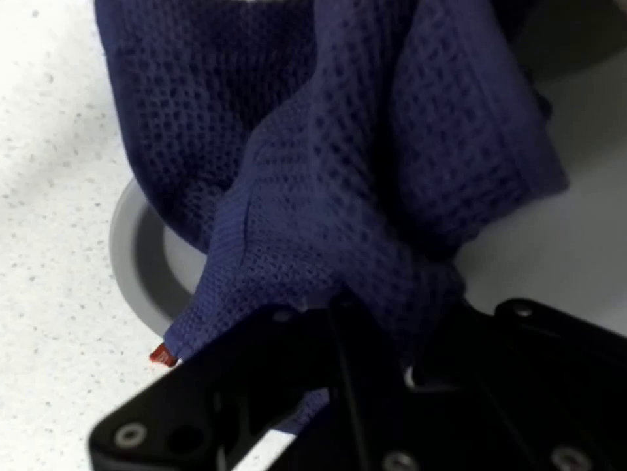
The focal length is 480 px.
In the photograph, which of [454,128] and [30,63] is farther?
[30,63]

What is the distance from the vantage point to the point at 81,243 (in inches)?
8.43

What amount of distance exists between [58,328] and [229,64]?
160 millimetres

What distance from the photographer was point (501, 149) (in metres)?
0.117

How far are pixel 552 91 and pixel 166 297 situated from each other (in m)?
0.189

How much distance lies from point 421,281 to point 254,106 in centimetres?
9.8

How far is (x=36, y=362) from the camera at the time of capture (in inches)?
9.51

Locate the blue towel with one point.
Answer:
[284,197]

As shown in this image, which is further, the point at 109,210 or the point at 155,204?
the point at 109,210

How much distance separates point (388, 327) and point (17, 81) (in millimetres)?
170

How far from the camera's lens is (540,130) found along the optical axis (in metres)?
0.115

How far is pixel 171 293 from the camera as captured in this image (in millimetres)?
220

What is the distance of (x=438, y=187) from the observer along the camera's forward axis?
0.408 ft

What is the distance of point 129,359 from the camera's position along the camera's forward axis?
0.807 feet

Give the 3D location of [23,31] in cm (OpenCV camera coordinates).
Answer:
(-11.0, -7.7, 17.3)

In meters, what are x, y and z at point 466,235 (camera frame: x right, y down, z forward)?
(0.040, 0.000, 0.129)

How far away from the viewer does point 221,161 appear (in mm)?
182

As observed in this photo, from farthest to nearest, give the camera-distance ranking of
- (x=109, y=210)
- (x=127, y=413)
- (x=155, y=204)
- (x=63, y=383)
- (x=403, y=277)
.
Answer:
(x=63, y=383) > (x=109, y=210) > (x=155, y=204) > (x=403, y=277) > (x=127, y=413)
